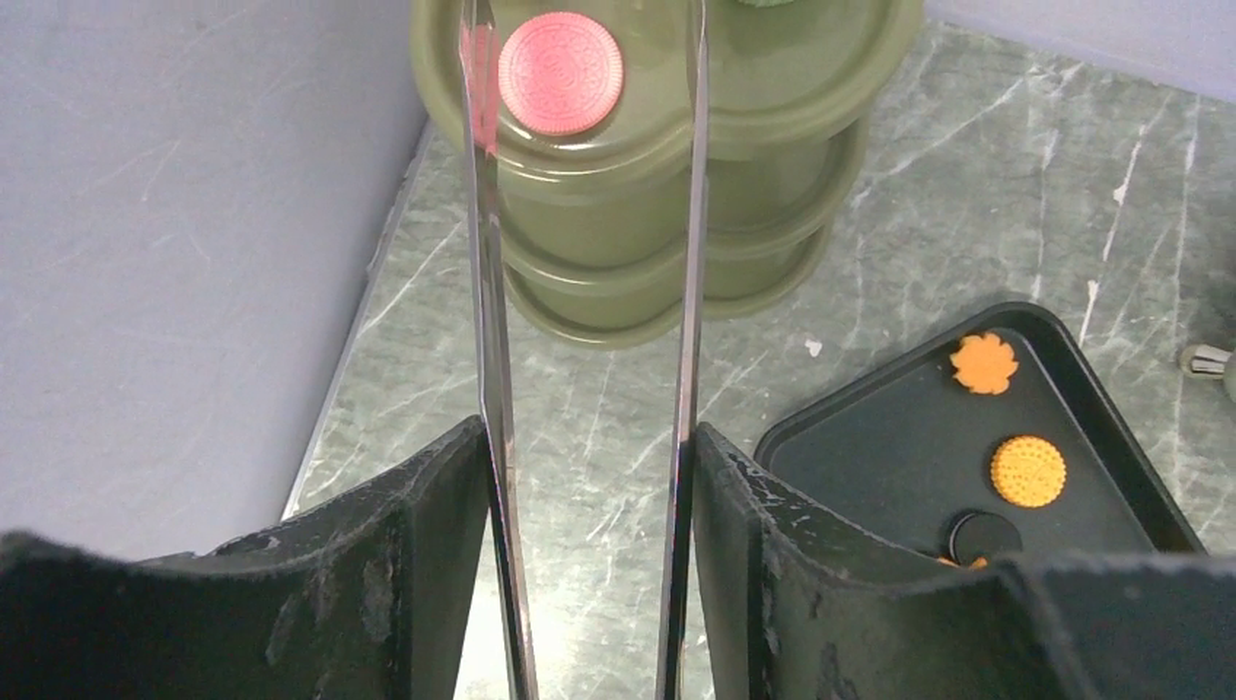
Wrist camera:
> Which side edge, right or left, would the orange cookie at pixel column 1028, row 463 leave the frame through if it took the shortest horizontal path out?
right
> Should someone behind the camera, looking the same way, grab the black tray at pixel column 886, row 448 with their left or right hand if they want to reach across their body?
left
> Which side of the orange cookie do I nudge, right or left, so it ends up closer to the middle of the image?
right
> Suppose a robot must pull the black tray at pixel column 886, row 448, not push it, so it lines up with the image centre. Which side of the black tray at pixel column 886, row 448 should the gripper hold, right or left?
left
